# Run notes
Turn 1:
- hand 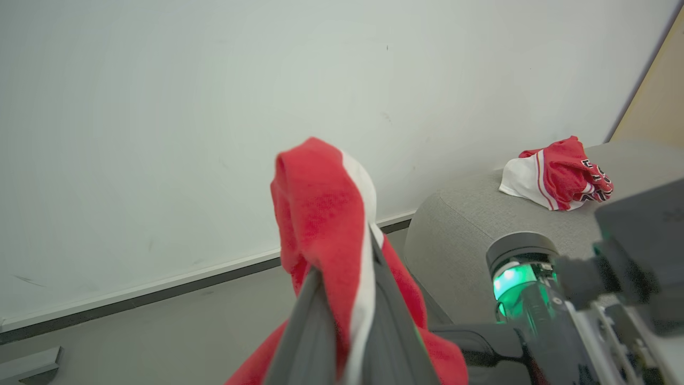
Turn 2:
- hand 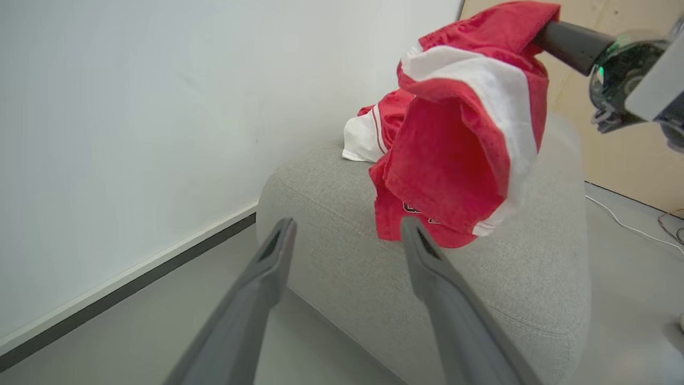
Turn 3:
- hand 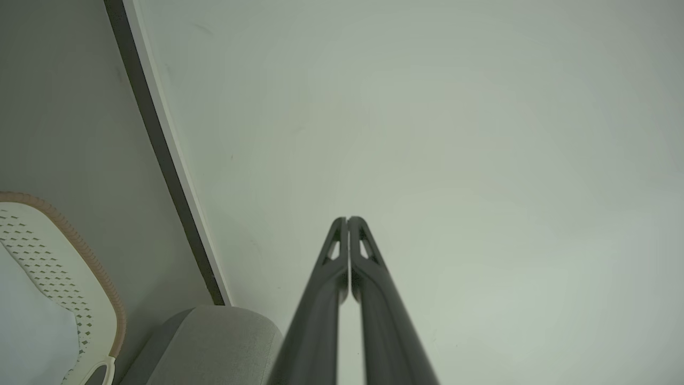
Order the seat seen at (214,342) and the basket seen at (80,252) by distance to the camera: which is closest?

the basket

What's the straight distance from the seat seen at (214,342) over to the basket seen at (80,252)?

13.8 in

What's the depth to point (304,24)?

20.1 in

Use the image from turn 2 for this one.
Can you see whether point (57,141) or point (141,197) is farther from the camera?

point (141,197)

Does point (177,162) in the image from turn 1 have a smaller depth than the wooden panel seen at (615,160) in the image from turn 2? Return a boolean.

true

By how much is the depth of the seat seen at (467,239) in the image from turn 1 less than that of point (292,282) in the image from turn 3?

14.9 in

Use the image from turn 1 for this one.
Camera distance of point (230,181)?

24.6 in

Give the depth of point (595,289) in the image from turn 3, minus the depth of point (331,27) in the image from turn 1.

12.6 in

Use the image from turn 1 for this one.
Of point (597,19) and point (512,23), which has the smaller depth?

point (512,23)

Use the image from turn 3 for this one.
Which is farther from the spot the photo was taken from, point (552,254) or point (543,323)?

point (543,323)

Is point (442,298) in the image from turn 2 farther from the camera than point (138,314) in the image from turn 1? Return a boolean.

false

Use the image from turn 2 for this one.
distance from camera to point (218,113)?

22.7 in

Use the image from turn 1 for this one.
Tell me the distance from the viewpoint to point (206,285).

29.6 in

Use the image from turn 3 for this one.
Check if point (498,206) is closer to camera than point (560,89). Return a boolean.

false

